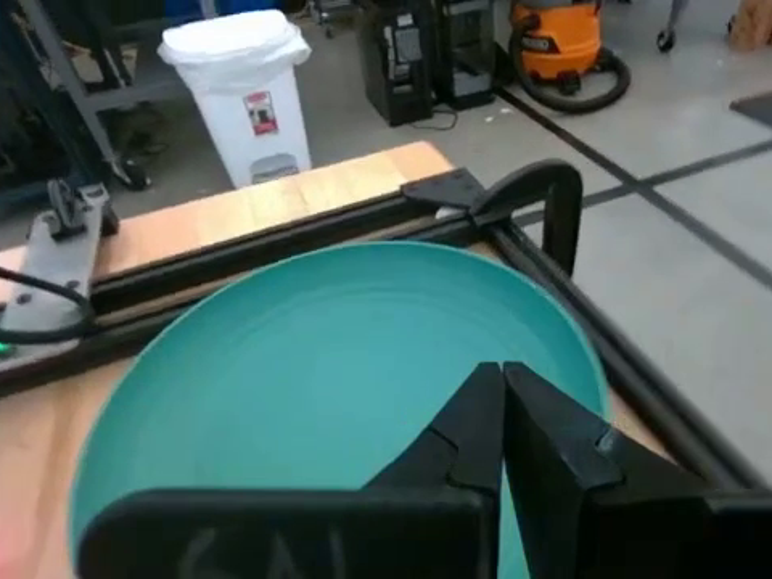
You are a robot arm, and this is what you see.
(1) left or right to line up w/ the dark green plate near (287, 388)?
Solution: left
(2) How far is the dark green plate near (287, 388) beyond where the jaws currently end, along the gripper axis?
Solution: roughly 16.4cm
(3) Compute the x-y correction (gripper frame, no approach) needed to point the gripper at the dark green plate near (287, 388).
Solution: left 10.3cm, then down 9.9cm
